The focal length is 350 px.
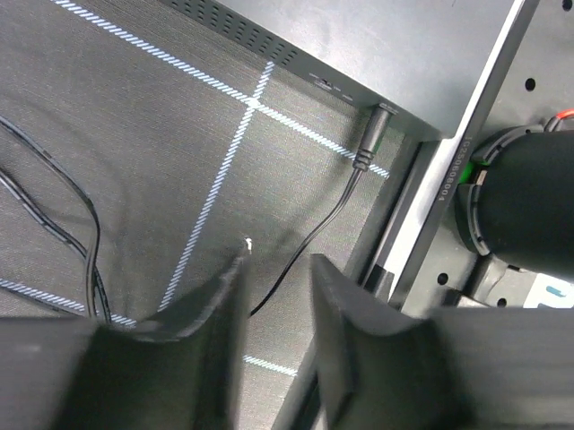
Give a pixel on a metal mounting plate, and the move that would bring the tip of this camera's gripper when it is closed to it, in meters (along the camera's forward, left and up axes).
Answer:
[522, 104], offset (0.015, -0.114, 0.071)

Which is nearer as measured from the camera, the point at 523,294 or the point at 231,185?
the point at 231,185

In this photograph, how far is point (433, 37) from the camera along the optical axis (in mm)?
134

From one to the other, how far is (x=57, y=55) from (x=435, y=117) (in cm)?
14.4

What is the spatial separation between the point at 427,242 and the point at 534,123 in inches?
3.06

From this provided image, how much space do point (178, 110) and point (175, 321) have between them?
90mm

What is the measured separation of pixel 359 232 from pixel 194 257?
0.249 feet

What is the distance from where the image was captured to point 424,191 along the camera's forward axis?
0.168 meters

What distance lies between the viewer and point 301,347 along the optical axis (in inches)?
6.60

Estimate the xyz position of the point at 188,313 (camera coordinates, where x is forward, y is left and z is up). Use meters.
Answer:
(0.085, 0.024, -0.023)

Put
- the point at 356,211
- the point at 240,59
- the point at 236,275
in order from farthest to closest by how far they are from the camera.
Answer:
the point at 356,211 > the point at 240,59 > the point at 236,275

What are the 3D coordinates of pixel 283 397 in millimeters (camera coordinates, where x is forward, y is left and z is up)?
(169, 2, -87)

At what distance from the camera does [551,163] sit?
0.425ft

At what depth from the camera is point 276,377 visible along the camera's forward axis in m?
0.167

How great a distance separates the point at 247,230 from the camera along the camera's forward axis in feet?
0.501

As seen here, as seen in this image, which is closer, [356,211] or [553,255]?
[553,255]

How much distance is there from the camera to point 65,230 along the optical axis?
135 mm

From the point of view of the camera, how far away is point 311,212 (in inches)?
6.25

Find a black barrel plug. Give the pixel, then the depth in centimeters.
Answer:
(372, 134), 14.1 centimeters
